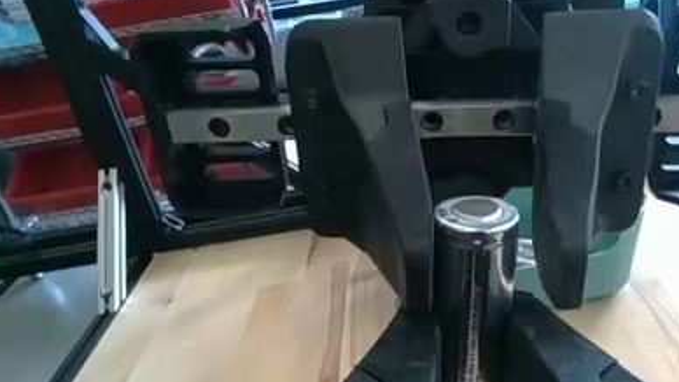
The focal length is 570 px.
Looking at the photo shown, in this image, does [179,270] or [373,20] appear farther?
[179,270]

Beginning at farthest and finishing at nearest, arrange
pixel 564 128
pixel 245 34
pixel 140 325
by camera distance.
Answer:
pixel 140 325
pixel 245 34
pixel 564 128

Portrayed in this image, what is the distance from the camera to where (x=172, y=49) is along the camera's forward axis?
165 millimetres

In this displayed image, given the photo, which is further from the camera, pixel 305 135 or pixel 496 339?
pixel 305 135

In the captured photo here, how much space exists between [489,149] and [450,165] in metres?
0.01

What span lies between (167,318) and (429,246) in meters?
0.49

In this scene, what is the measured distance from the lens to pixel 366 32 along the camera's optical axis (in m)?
0.14

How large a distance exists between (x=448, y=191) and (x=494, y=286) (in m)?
0.08

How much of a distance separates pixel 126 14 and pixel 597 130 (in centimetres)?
228.3

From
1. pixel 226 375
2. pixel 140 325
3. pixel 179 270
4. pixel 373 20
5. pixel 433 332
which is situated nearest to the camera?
pixel 433 332

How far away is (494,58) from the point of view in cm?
15.7

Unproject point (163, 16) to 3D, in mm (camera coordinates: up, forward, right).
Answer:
(622, 2178, -619)

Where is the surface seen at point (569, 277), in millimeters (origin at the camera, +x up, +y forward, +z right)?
(-15, 92, 39)

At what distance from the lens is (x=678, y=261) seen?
442 millimetres

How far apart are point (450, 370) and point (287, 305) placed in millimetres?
435

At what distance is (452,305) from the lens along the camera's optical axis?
0.301ft

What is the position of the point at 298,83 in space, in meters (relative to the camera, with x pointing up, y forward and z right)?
(0.026, 0.142, -0.009)

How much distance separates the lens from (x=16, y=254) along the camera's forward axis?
2.311ft

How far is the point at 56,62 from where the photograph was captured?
591mm

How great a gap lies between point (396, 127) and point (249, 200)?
77 mm

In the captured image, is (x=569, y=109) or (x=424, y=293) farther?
(x=569, y=109)

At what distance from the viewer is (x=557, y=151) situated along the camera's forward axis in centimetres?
11.0

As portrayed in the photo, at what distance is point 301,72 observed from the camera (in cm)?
14.1
